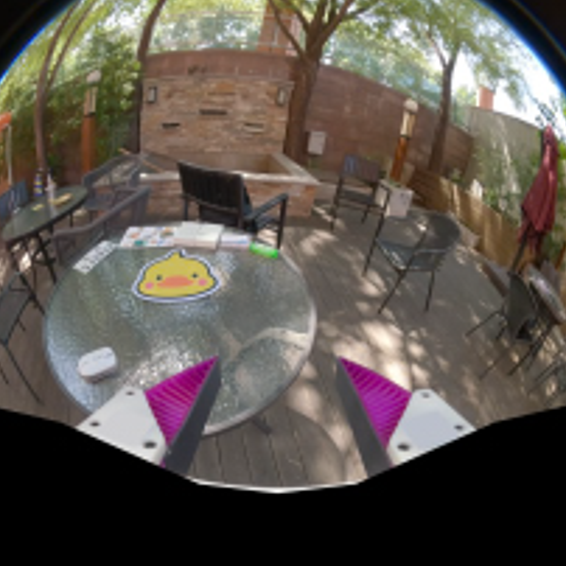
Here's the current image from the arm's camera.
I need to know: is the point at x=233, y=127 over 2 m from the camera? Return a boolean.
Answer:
true
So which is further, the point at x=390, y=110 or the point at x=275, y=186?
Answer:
The point at x=390, y=110 sits farther back.
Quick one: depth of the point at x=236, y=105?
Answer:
Maybe 3.25 m.
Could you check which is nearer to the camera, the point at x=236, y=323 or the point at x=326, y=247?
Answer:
Looks like the point at x=236, y=323.
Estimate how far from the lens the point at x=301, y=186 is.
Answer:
Looks like 2.66 m.
